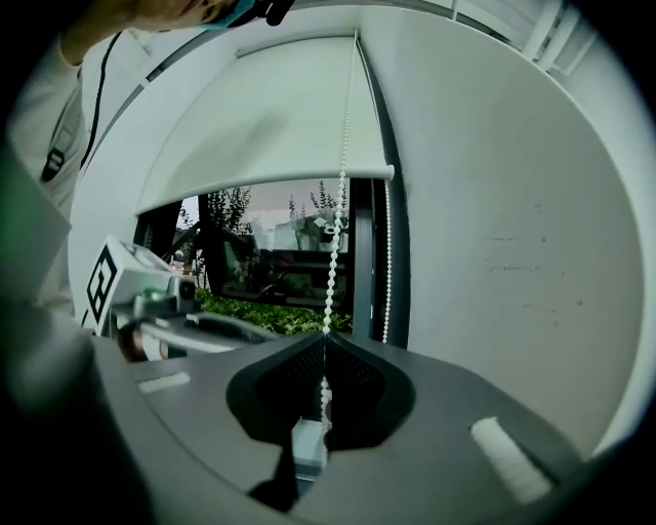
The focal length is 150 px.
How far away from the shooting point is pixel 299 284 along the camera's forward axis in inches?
23.36

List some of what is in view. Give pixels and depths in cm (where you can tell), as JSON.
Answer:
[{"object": "bead chain", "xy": [337, 205]}, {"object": "roller blind", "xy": [267, 122], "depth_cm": 23.0}]

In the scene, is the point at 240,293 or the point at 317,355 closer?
the point at 317,355

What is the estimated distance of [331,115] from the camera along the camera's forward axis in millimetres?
220

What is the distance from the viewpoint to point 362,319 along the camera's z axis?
243mm

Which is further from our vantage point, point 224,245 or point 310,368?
point 224,245

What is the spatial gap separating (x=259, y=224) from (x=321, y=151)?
430mm

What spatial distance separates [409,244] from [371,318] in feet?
0.433

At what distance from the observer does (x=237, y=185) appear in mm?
213

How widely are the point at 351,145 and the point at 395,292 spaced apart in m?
0.229

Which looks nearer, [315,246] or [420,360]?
[420,360]

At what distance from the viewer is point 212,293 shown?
2.045ft

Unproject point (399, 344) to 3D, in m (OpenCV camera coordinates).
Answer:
(0.101, 0.123, 0.198)

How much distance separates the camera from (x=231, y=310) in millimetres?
736

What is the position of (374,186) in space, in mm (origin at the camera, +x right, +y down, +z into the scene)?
(86, -141, 276)

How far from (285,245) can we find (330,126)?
1.386 ft

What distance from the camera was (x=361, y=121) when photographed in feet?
0.699

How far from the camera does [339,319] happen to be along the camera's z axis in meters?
0.708
